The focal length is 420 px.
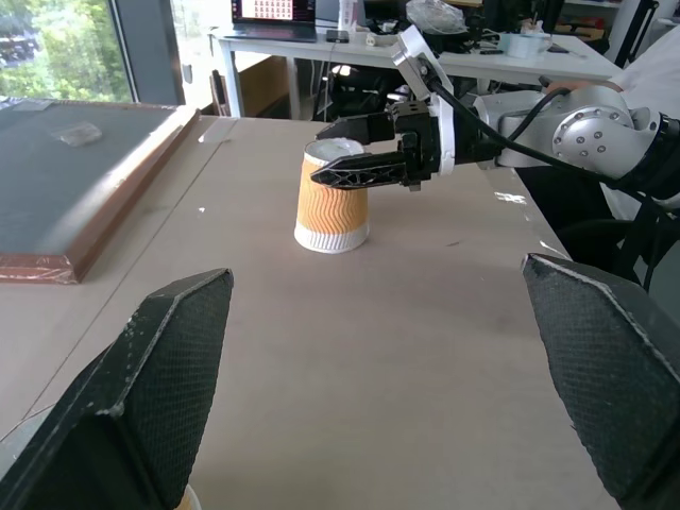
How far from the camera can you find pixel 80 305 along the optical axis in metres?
0.322

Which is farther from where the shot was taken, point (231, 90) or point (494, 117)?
point (231, 90)

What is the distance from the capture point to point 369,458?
0.235 meters

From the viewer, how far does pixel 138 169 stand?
470mm

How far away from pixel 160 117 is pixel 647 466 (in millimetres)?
650

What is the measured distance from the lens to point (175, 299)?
0.242 ft

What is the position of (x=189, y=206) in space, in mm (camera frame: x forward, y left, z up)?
(446, 163, 53)

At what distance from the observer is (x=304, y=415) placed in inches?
10.03

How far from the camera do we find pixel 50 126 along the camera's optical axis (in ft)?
1.808

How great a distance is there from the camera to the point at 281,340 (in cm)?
30.3

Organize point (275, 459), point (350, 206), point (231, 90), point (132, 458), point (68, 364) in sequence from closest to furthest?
1. point (132, 458)
2. point (275, 459)
3. point (68, 364)
4. point (350, 206)
5. point (231, 90)

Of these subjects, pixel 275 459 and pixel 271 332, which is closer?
pixel 275 459

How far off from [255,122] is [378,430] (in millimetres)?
518

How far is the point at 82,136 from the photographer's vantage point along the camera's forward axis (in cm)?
52.3

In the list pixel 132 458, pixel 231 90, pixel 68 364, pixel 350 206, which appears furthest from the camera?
pixel 231 90

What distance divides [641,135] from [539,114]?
7.3 centimetres

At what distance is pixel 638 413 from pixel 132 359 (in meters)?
0.077

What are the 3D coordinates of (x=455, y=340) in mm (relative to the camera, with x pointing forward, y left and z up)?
(310, -83, -63)

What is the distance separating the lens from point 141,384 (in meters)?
0.060

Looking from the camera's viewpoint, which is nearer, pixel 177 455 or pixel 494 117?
pixel 177 455

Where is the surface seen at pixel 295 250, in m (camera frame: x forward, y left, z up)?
(0.389, 0.043, 0.005)

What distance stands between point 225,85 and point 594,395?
5.176ft

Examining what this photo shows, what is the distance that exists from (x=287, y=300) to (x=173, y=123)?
375mm
